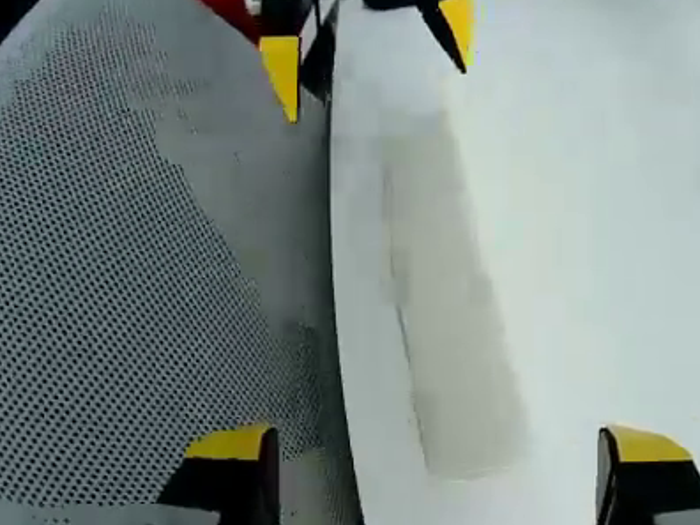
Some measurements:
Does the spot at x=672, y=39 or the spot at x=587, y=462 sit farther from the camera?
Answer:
The spot at x=672, y=39.
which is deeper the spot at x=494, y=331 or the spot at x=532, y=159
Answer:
The spot at x=532, y=159.
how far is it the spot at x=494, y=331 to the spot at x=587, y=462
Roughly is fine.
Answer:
11 centimeters.
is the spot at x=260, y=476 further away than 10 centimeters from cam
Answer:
No.
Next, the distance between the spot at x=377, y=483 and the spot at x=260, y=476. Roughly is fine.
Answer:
16 centimeters.
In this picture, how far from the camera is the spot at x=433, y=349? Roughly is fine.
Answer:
23 centimeters.
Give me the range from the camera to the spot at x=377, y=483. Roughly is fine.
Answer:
20 centimeters.
